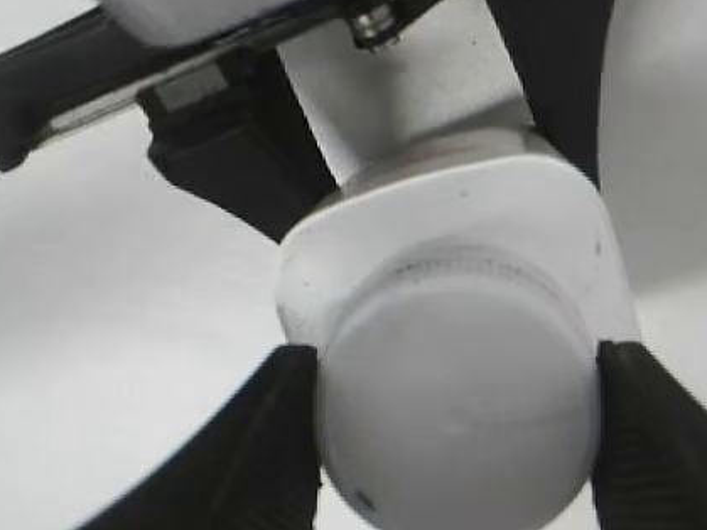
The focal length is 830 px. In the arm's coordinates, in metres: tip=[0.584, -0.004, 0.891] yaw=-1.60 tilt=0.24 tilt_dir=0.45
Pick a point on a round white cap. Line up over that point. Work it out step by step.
Round white cap: at (456, 404)
Where the gripper would land: (459, 404)
Offset right in the picture: about 0.001 m
Offset up in the picture: about 0.007 m
Picture right, in the arm's axes = (cos(yaw), sin(yaw)) = (cos(-1.60), sin(-1.60)) = (-0.029, -1.000)
Picture up, in the arm's axes = (-sin(yaw), cos(yaw)) = (1.000, -0.029)
Move = offset right * picture right + offset up * picture up = 0.001 * (-0.029, -1.000) + 0.007 * (1.000, -0.029) = (0.007, -0.001) m
New position = tip + move = (0.584, -0.004) + (0.007, -0.001) = (0.591, -0.005) m
Length of the move = sqrt(0.007^2 + (-0.001)^2) = 0.007 m
Lined up before the move (within 0.02 m)? 0.007 < 0.02, so yes
